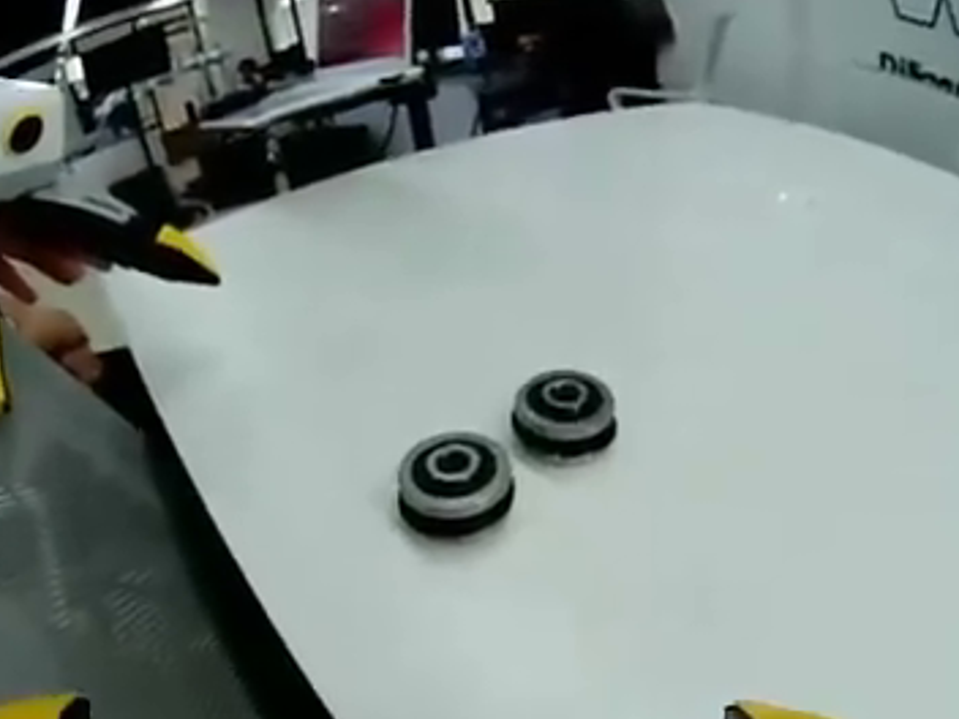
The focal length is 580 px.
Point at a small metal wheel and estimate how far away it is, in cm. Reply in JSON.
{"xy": [459, 480], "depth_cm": 20.0}
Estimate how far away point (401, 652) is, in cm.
17.3
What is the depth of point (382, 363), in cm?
30.7
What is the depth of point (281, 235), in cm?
51.7
